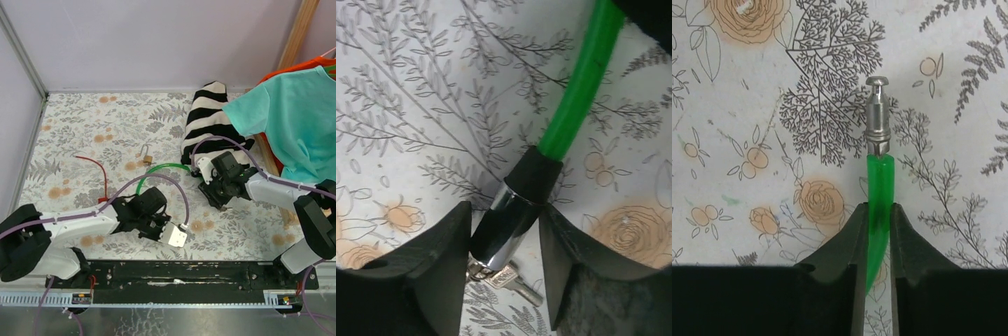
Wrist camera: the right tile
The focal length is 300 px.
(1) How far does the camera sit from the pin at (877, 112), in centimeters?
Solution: About 13.7cm
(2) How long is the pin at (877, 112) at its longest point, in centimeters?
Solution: About 3.6cm
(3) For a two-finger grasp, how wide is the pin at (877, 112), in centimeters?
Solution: About 1.1cm
